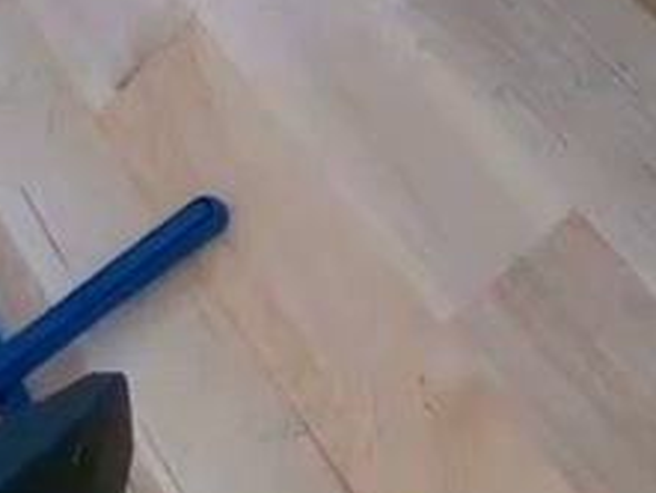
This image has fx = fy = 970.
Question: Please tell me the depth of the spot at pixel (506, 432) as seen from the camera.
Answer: The spot at pixel (506, 432) has a depth from the camera of 22.6 centimetres.

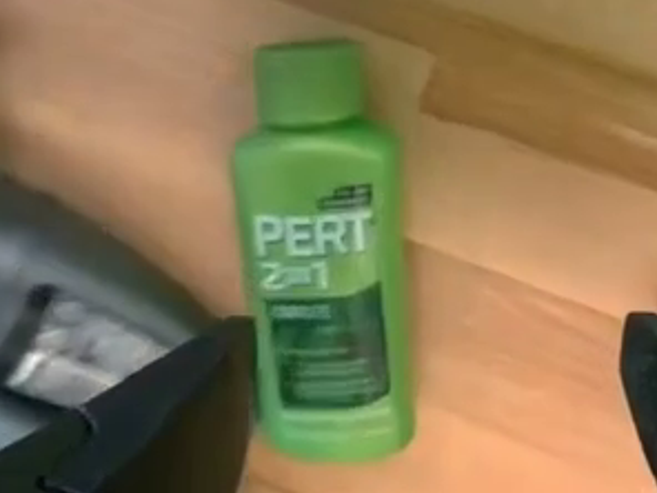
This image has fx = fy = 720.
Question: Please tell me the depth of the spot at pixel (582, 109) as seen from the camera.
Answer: The spot at pixel (582, 109) has a depth from the camera of 15.4 centimetres.

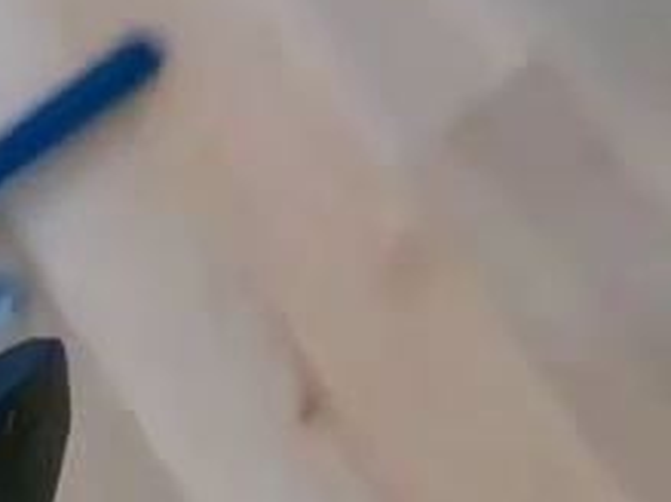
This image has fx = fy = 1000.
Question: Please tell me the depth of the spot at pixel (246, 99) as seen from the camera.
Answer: The spot at pixel (246, 99) has a depth from the camera of 24.7 centimetres.

